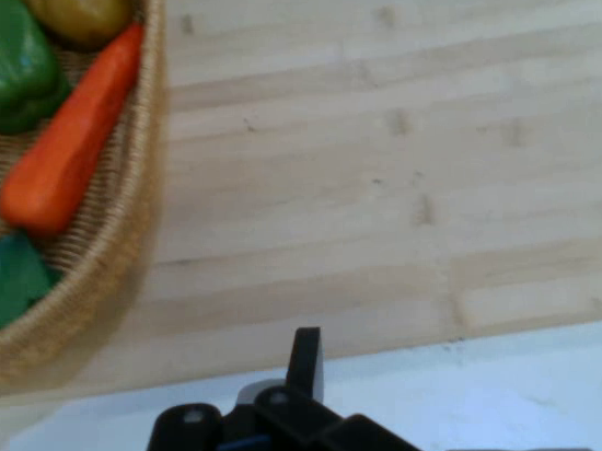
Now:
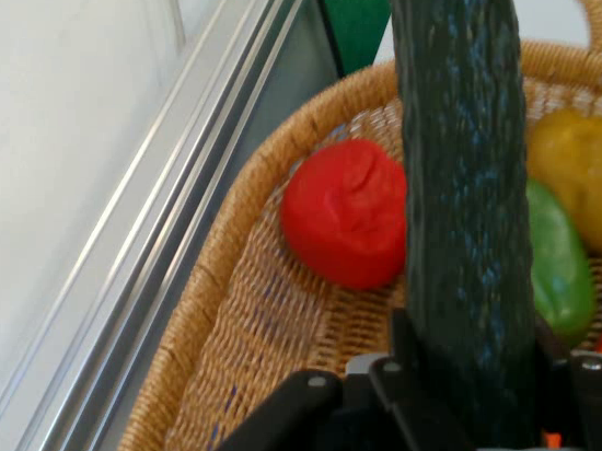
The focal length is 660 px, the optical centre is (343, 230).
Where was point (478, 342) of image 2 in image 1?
out of view
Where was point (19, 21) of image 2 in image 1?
out of view
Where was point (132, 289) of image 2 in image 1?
out of view
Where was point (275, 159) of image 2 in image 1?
out of view
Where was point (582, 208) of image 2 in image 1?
[48, 7]
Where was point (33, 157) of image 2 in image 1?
out of view
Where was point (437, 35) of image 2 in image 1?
out of view
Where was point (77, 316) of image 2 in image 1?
out of view
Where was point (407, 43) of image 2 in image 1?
out of view
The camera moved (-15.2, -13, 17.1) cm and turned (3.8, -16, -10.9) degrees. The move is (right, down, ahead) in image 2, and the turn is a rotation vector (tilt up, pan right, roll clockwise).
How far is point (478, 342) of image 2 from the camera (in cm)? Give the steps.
Same point in image 1: out of view, so can't triangulate
Depth by eye ≈ 14.6 cm
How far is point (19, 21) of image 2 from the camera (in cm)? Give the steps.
Same point in image 1: out of view, so can't triangulate
Depth by eye ≈ 43.3 cm
